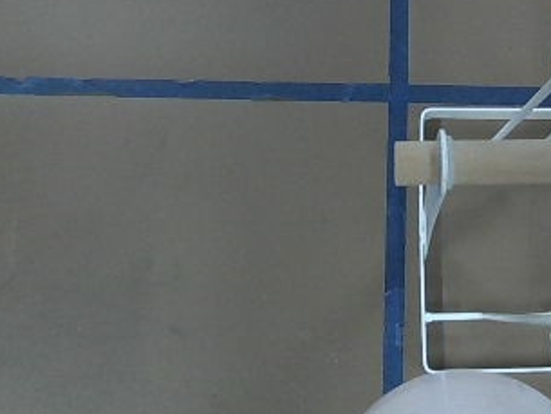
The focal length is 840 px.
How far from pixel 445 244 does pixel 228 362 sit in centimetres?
12.2

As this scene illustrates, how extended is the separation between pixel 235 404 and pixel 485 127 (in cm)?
18.6

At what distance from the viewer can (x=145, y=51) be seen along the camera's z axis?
1.504 feet

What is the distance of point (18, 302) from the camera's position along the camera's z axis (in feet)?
1.451

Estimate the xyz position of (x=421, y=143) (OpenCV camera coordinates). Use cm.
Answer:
(4.4, -1.9, 25.0)

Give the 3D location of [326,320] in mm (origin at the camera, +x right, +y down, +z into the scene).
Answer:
(25, 56, 416)

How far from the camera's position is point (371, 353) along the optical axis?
41.0 centimetres

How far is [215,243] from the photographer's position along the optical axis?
17.04 inches

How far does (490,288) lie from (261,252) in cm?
11.6

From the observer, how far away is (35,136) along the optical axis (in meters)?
0.458

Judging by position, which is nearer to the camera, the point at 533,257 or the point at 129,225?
the point at 533,257

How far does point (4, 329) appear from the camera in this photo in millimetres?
441

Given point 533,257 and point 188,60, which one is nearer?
point 533,257

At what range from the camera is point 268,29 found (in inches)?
17.74

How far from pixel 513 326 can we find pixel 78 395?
21.7cm

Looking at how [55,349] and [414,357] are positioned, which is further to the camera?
[55,349]

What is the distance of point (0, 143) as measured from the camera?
46.0cm

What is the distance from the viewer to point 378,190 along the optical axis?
0.425 m

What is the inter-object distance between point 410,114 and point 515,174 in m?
0.190

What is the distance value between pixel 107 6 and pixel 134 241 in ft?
0.418

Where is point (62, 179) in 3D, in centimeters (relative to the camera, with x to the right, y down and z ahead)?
(-10.8, -1.4, 45.2)
